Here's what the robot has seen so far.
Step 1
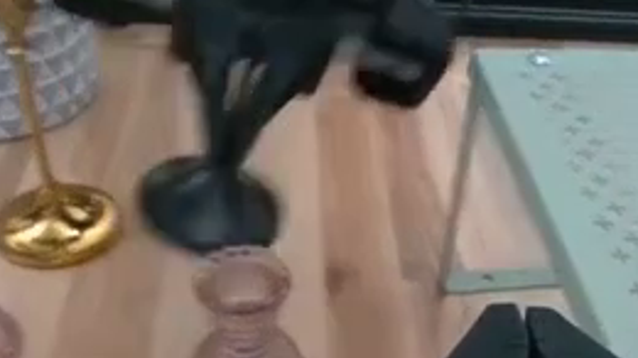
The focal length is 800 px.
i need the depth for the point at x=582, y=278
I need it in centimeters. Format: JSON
{"estimate_cm": 24}
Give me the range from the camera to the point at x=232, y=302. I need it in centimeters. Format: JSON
{"estimate_cm": 32}
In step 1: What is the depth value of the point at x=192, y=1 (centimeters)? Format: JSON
{"estimate_cm": 37}
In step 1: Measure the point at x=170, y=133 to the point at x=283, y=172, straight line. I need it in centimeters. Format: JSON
{"estimate_cm": 8}
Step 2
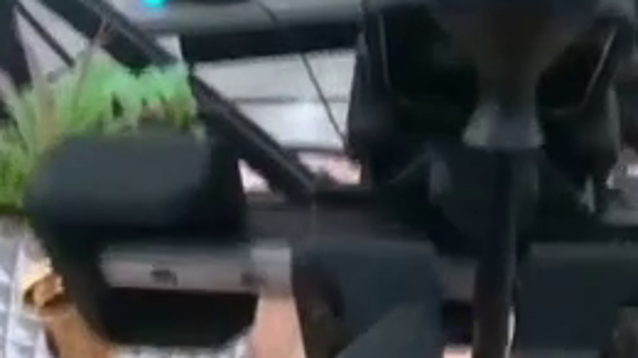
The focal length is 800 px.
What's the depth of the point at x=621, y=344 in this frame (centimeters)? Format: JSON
{"estimate_cm": 9}
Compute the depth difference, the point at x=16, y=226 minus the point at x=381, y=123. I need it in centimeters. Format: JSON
{"estimate_cm": 21}
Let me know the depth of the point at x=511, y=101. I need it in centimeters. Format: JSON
{"estimate_cm": 11}
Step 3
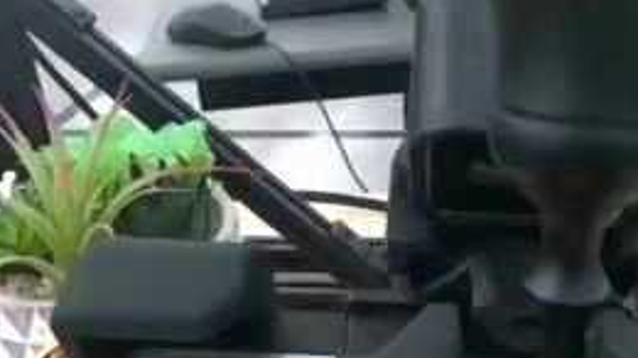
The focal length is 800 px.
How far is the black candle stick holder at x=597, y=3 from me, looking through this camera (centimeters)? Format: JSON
{"estimate_cm": 8}
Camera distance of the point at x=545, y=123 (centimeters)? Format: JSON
{"estimate_cm": 9}
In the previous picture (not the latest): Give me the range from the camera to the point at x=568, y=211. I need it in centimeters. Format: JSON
{"estimate_cm": 16}
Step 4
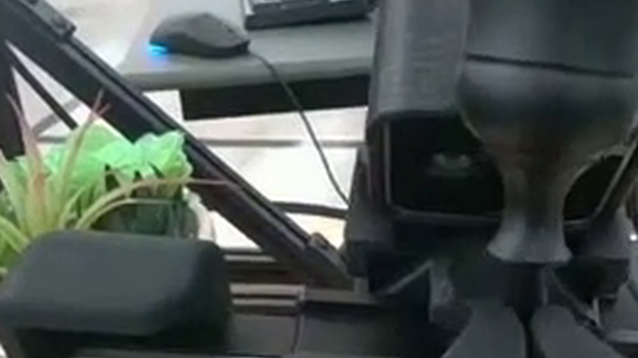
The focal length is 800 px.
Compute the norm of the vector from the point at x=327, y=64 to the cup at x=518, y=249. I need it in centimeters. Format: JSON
{"estimate_cm": 78}
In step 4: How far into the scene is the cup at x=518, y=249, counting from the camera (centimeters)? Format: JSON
{"estimate_cm": 11}
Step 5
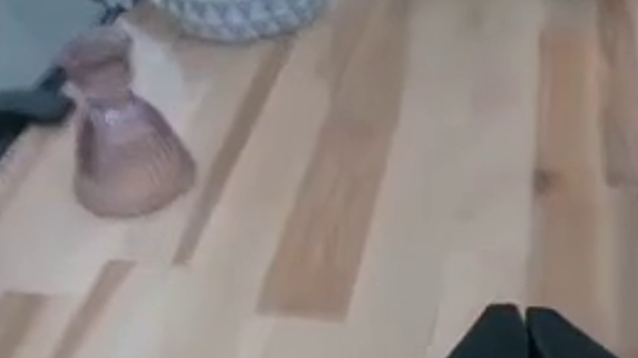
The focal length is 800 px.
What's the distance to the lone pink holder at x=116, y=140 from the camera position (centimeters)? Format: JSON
{"estimate_cm": 46}
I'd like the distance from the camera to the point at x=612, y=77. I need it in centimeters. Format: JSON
{"estimate_cm": 53}
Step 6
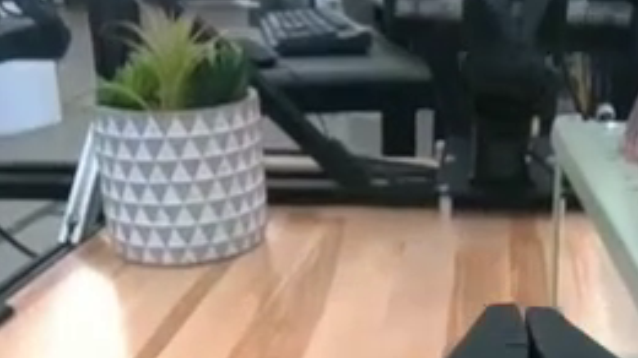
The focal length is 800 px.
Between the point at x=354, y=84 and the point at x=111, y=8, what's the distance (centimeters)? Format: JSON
{"estimate_cm": 46}
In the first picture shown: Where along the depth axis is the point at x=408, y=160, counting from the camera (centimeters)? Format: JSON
{"estimate_cm": 54}
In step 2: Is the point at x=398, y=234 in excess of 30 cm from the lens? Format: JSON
{"estimate": false}
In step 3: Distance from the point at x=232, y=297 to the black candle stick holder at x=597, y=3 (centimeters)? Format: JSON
{"estimate_cm": 11}
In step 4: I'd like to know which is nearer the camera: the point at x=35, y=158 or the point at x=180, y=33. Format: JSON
{"estimate": "point at x=35, y=158"}
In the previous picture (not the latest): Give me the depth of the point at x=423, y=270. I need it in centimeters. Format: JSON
{"estimate_cm": 41}
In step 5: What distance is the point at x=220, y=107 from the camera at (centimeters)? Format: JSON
{"estimate_cm": 54}
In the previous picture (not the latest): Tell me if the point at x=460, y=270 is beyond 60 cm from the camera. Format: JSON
{"estimate": false}
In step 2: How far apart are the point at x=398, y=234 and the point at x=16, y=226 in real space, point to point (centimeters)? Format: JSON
{"estimate_cm": 26}
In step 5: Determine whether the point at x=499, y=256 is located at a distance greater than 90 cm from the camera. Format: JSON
{"estimate": false}
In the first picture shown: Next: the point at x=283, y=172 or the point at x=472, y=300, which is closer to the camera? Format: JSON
{"estimate": "point at x=472, y=300"}
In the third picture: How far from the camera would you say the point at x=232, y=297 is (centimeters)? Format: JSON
{"estimate_cm": 17}
